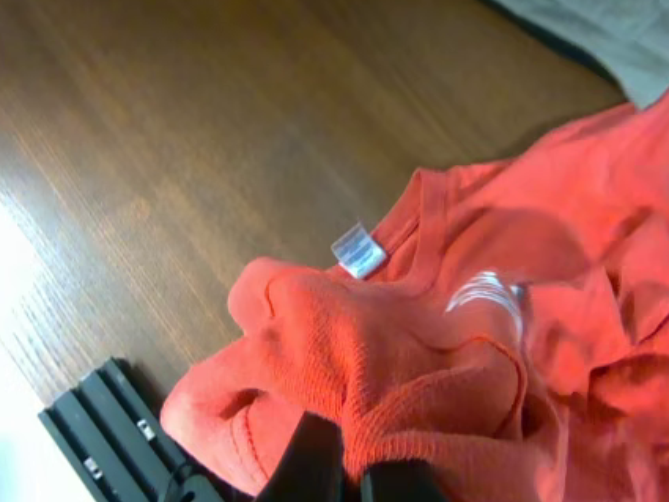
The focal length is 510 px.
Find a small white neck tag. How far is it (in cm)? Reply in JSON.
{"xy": [359, 254], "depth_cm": 41.5}
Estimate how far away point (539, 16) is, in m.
0.486
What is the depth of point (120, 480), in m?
0.341
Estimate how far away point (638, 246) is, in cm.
41.9
